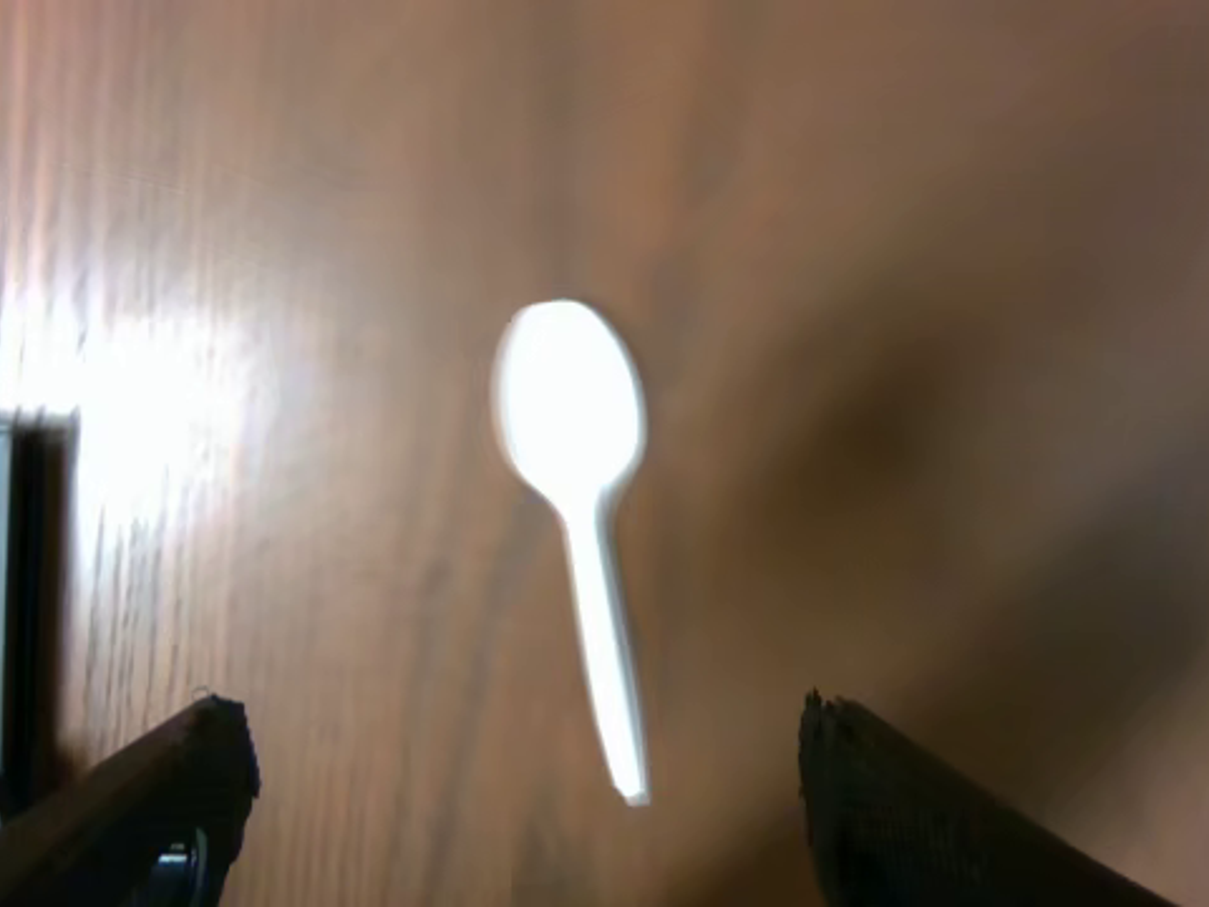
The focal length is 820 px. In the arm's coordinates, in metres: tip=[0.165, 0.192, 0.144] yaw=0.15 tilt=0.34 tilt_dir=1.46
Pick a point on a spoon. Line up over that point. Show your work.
Spoon: pixel (570, 406)
Where the gripper would land: (472, 493)
Gap right in the picture ≈ 0.030 m
Gap up in the picture ≈ 0.028 m
Picture right, in the arm's axes = (cos(yaw), sin(yaw)) = (cos(0.15), sin(0.15)) = (0.989, 0.149)
Picture up, in the arm's axes = (-sin(yaw), cos(yaw)) = (-0.149, 0.989)
Move = gap right · picture right + gap up · picture up = 0.030 · (0.989, 0.149) + 0.028 · (-0.149, 0.989) = (0.025, 0.032) m
Goal = tip + move = (0.165, 0.192) + (0.025, 0.032) = (0.190, 0.224) m
Length of the move = √(0.025² + 0.032²) = 0.041 m
Lined up before the move (within 0.02 m)? 0.041 ≥ 0.02, so no
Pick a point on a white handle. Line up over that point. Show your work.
White handle: pixel (603, 628)
Where the gripper would land: (472, 493)
Gap right in the picture ≈ 0.042 m
Gap up in the picture ≈ -0.045 m
Picture right, in the arm's axes = (cos(yaw), sin(yaw)) = (cos(0.15), sin(0.15)) = (0.989, 0.149)
Picture up, in the arm's axes = (-sin(yaw), cos(yaw)) = (-0.149, 0.989)
Move = gap right · picture right + gap up · picture up = 0.042 · (0.989, 0.149) + (-0.045) · (-0.149, 0.989) = (0.048, -0.038) m
Goal = tip + move = (0.165, 0.192) + (0.048, -0.038) = (0.213, 0.154) m
Length of the move = √(0.048² + (-0.038)²) = 0.061 m
Lined up before the move (within 0.02 m)? 0.061 ≥ 0.02, so no
